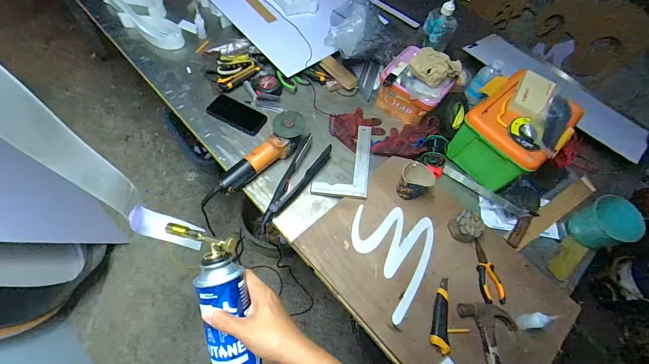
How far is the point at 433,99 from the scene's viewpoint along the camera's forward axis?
2.894 feet

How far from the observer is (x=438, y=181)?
89.5 cm

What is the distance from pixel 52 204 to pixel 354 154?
3.856 feet

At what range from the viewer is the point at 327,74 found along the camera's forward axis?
1.014 m

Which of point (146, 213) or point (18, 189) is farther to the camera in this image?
point (18, 189)

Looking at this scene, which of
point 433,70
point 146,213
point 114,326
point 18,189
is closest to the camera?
point 146,213

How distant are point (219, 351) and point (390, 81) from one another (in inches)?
30.43

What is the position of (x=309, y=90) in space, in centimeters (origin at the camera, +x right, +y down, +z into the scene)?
(-4.8, -29.5, 101.4)

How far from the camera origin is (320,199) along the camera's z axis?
2.748 ft

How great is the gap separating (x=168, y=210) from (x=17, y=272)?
575 millimetres

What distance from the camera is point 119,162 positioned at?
1.605 metres

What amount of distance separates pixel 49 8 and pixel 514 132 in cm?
229.9

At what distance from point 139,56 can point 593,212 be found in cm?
141.0

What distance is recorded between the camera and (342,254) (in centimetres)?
76.7

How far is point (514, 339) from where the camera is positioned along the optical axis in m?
0.711

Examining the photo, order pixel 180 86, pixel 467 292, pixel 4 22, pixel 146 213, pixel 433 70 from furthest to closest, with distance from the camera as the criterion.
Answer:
pixel 4 22
pixel 180 86
pixel 433 70
pixel 467 292
pixel 146 213

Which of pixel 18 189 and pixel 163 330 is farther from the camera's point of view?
pixel 163 330

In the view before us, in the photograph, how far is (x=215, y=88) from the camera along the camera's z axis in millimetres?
964

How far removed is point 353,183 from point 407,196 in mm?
148

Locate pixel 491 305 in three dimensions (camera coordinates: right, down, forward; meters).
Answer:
(0.392, 0.291, 0.742)

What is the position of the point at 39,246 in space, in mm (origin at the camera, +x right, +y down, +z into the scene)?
(-1095, 248, 1217)

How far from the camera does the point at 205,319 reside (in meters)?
0.401

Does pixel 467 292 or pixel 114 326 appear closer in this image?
pixel 467 292
